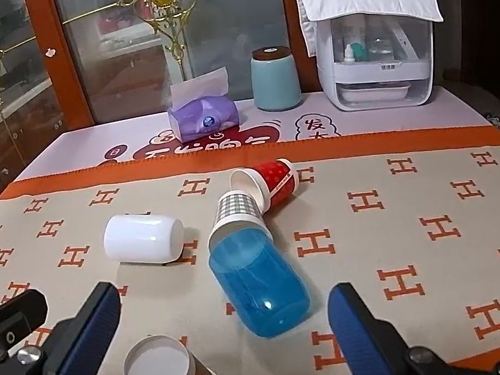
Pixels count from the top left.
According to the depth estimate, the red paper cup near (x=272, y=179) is 43.8 cm from the camera.
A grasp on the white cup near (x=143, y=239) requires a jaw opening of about 6.2 cm.
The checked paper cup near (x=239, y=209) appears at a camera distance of 38.3 cm.
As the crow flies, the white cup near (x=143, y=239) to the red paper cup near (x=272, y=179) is 18.3 cm.
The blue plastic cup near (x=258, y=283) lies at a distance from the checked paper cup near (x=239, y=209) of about 10.3 cm.
